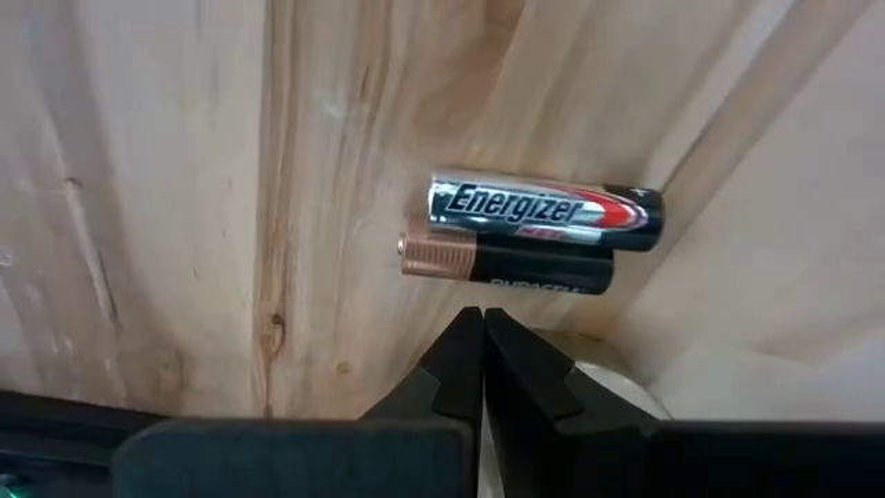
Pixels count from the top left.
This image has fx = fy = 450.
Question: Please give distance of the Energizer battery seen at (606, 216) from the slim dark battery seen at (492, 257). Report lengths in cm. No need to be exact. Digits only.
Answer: 3

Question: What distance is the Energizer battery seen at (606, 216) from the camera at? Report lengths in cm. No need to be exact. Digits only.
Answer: 11

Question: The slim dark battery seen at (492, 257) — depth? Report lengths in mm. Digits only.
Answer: 113

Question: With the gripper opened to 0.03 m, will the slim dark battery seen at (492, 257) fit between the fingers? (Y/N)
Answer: Y

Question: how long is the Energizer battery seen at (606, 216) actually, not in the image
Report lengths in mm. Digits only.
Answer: 57

